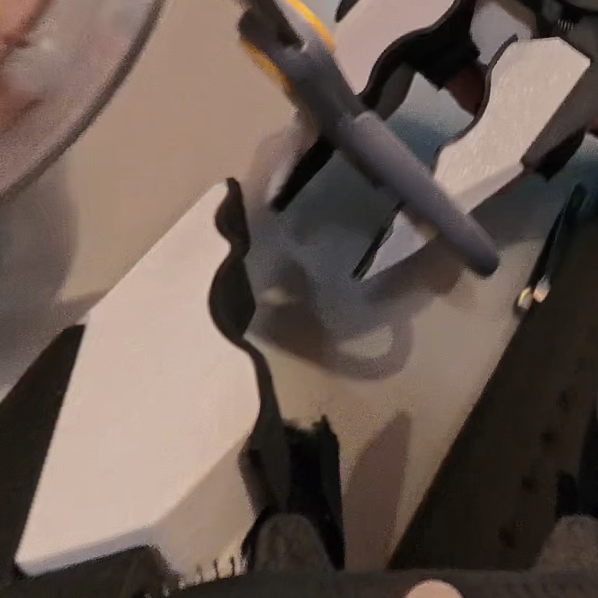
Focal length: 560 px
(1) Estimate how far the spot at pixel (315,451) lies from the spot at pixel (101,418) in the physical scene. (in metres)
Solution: Around 0.129 meters, point to point.
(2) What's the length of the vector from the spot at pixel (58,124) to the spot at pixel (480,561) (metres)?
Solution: Close to 0.176 meters.
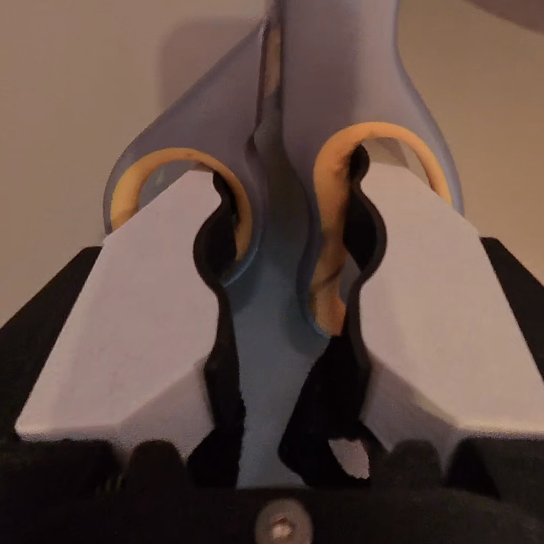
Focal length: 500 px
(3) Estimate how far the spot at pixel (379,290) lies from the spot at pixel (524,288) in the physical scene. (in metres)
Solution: Around 0.025 meters, point to point.
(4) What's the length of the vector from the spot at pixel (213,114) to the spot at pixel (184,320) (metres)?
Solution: Close to 0.055 meters.
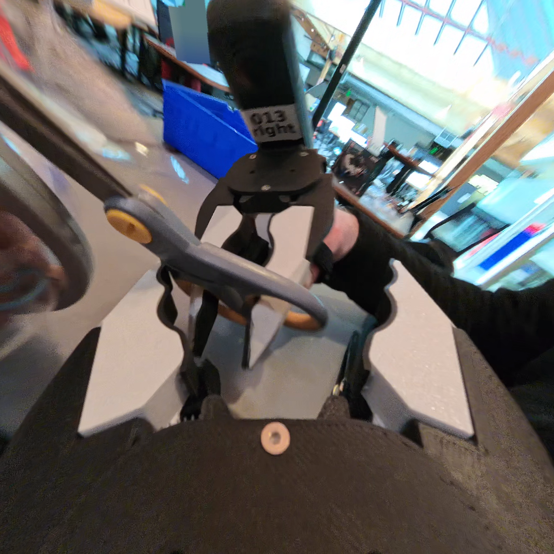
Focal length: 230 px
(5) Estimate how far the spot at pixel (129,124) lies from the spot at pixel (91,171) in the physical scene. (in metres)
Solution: Around 0.242 meters, point to point.
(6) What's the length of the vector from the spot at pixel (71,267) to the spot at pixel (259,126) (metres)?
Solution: Close to 0.144 meters.
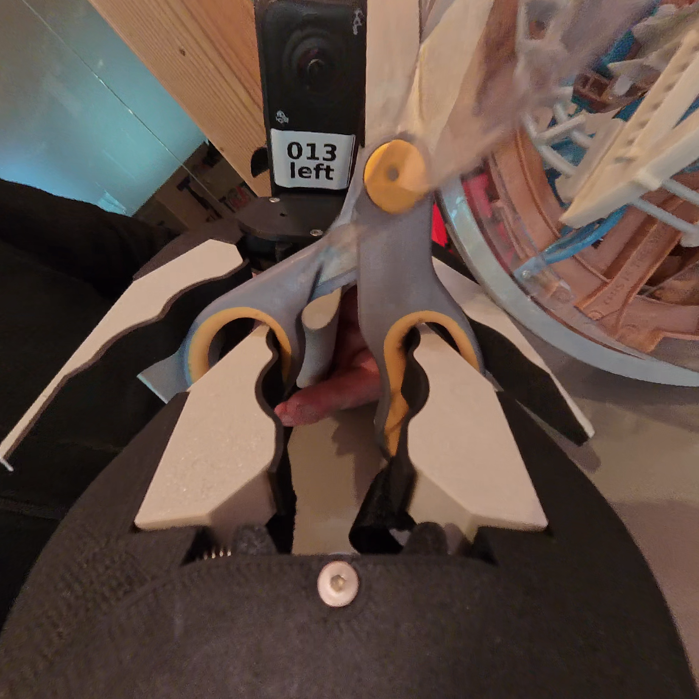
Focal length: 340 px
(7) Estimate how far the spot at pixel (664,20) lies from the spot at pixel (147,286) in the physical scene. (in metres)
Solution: Around 0.163 meters, point to point.
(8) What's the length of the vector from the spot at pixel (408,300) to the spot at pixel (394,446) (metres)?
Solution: Close to 0.053 meters.
